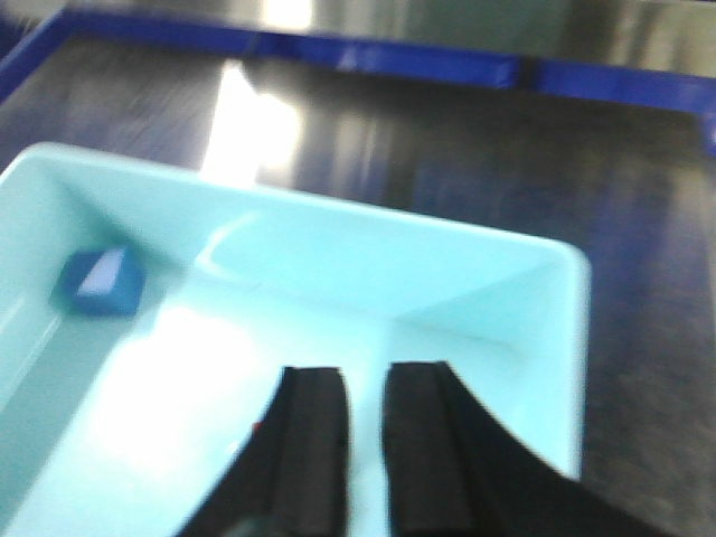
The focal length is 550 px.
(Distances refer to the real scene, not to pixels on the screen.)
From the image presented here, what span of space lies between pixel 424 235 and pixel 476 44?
0.776ft

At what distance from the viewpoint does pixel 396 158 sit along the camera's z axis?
47.6 centimetres

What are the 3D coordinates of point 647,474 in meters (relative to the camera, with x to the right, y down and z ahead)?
(0.162, 0.128, 0.315)

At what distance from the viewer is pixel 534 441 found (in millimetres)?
272

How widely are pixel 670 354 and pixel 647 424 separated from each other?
0.053 metres

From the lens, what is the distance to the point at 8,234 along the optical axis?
0.327 metres

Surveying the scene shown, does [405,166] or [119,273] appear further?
[405,166]

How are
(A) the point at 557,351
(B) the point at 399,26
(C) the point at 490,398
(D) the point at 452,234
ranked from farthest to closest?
(B) the point at 399,26 → (C) the point at 490,398 → (D) the point at 452,234 → (A) the point at 557,351

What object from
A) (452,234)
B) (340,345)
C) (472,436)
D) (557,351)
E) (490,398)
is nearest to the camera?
(472,436)

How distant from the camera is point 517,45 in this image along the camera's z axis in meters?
0.450

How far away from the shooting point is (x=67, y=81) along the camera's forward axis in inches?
22.30

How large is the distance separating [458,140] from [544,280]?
21.8 centimetres

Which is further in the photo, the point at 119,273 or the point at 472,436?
the point at 119,273

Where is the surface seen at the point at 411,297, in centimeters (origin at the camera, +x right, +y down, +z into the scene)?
(3.3, 3.0, 34.7)

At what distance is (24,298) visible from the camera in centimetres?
34.6

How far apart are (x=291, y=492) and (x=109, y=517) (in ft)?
0.961

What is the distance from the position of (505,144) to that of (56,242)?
1.154 ft

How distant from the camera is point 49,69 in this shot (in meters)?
0.588

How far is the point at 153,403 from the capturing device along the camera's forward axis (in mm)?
349

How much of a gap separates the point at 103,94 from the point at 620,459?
536 mm

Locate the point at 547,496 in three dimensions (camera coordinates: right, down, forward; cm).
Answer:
(2.4, 3.2, 7.1)

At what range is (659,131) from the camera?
475 millimetres

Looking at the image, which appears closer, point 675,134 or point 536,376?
point 536,376
